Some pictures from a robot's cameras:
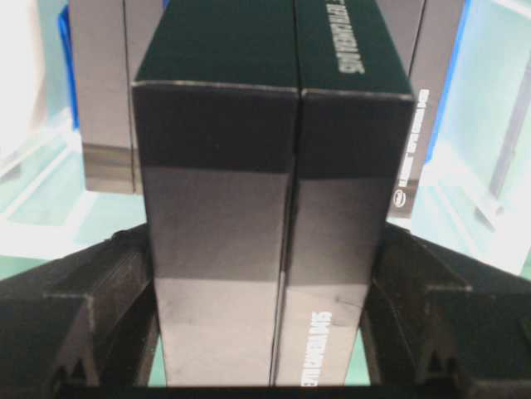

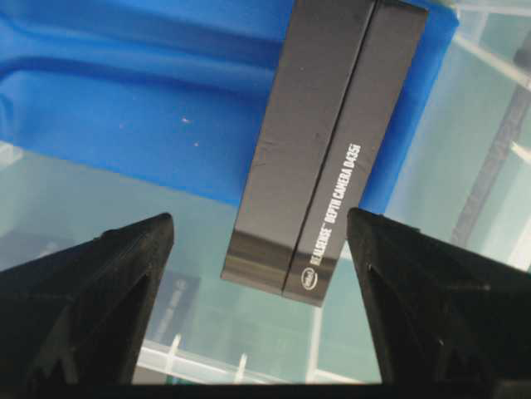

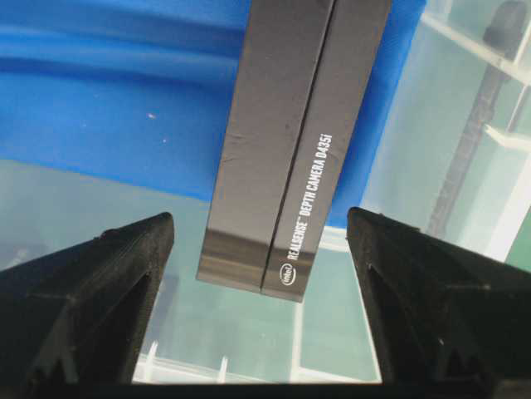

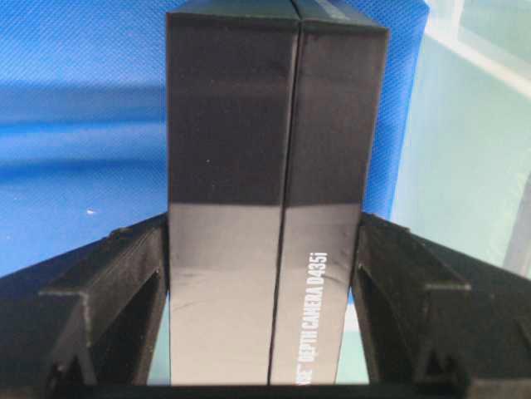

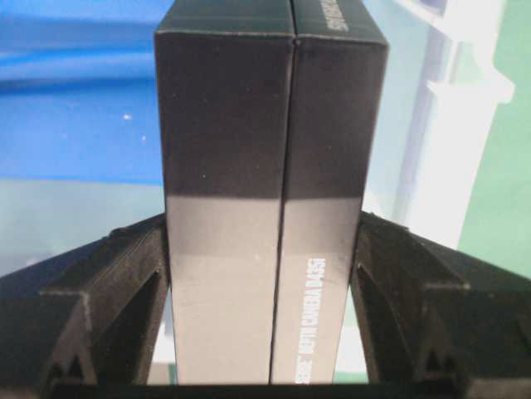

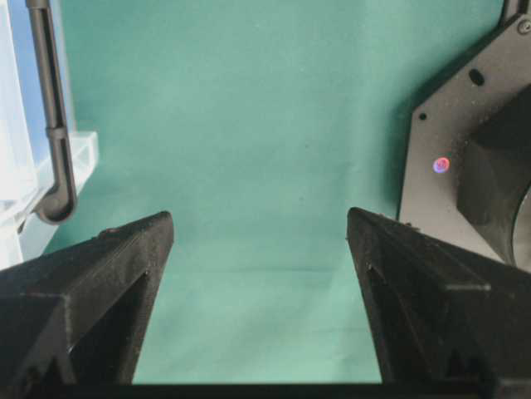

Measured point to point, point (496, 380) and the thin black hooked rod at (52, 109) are 9.2 inches apart.
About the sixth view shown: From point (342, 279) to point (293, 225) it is 2.5 inches.
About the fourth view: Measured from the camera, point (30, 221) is 9.7 inches away.
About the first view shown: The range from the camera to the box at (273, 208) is 4.5 inches.
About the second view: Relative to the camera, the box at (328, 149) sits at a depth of 9.2 inches.
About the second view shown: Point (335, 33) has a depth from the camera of 8.5 inches.
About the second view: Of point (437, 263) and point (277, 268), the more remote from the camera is point (277, 268).
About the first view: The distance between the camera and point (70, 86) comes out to 15.3 inches.
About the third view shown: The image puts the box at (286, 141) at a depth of 8.9 inches.
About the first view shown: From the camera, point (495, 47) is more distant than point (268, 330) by 7.9 inches.
